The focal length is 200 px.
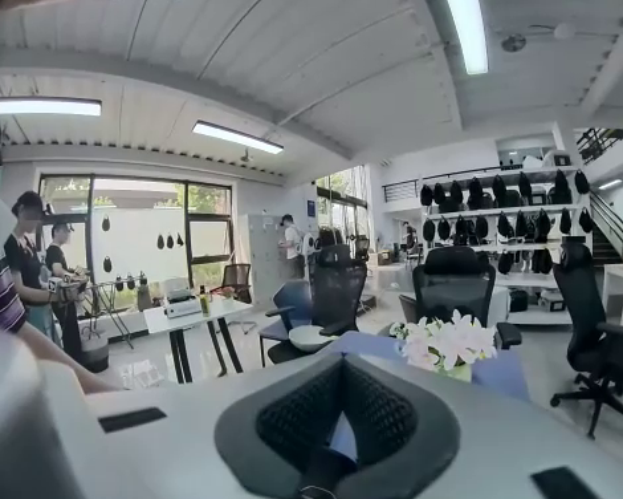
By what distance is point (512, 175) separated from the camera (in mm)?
1459

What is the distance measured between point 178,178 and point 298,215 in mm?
2890

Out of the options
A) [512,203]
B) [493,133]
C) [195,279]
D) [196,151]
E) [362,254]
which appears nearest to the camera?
[512,203]

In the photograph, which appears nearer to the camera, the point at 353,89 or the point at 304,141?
the point at 353,89

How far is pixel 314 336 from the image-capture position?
4.397 feet

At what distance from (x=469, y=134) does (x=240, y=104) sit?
120.64 inches

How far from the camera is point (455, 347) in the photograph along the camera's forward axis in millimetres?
274

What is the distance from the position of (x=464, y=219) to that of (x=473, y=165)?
5579mm

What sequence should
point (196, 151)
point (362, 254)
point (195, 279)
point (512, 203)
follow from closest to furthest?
point (512, 203) → point (196, 151) → point (195, 279) → point (362, 254)

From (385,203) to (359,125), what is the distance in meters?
2.896

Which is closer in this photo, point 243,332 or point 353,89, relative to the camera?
point 353,89

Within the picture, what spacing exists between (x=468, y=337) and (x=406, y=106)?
9.485 feet

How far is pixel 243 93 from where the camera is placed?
6.427ft

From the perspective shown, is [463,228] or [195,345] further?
[195,345]

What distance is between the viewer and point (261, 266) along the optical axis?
403.1cm

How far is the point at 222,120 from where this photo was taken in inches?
95.88

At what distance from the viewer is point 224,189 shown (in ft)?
13.864

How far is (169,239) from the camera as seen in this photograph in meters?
3.448

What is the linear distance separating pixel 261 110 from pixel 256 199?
243.7cm

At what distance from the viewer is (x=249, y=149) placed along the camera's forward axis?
332.2cm

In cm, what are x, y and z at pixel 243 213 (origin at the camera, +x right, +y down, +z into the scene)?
(-147.2, -78.0, 428.2)

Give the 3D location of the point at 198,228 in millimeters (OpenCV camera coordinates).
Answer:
(-2271, -416, 3861)

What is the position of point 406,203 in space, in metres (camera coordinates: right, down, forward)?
(2.468, -1.243, 4.844)
